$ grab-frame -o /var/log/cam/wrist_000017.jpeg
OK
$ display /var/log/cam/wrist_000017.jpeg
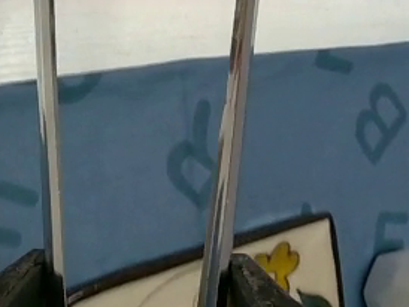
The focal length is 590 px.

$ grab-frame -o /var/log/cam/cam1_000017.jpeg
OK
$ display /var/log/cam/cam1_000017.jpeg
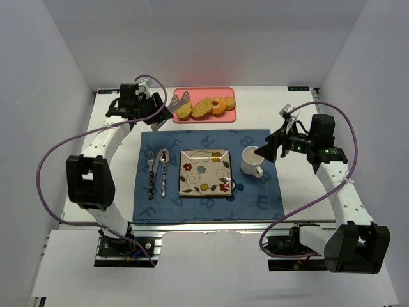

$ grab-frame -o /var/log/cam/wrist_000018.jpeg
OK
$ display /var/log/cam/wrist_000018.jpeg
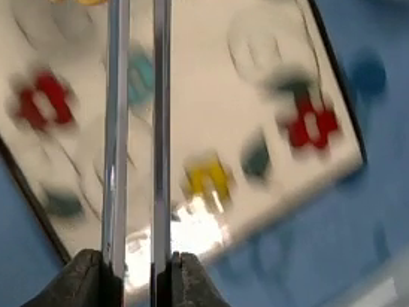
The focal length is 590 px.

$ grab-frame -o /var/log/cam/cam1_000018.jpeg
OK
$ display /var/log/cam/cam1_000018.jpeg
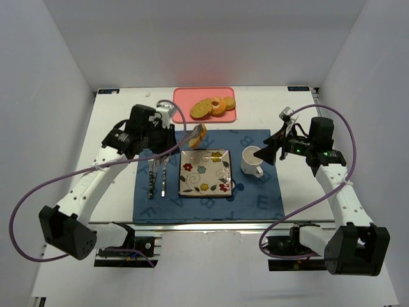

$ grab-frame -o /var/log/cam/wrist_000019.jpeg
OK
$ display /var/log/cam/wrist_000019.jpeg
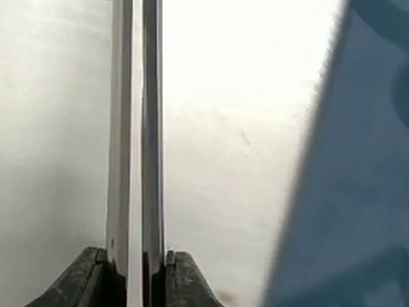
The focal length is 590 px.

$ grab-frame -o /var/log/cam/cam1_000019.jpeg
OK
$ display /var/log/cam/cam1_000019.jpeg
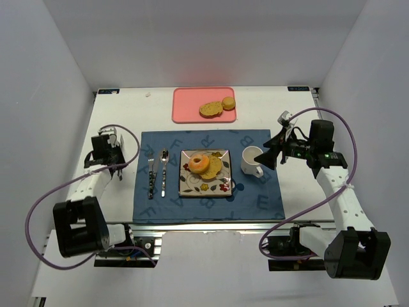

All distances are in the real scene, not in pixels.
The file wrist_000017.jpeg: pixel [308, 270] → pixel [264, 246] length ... 51 mm.
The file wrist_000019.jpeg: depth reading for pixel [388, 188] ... 208 mm.
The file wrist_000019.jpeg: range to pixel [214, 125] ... 199 mm.
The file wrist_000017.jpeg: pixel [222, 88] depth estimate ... 375 mm.
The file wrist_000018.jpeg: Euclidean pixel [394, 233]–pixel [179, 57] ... 213 mm.
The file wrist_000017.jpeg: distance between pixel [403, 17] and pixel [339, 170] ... 142 mm.
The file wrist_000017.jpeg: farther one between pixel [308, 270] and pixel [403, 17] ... Pixel [403, 17].
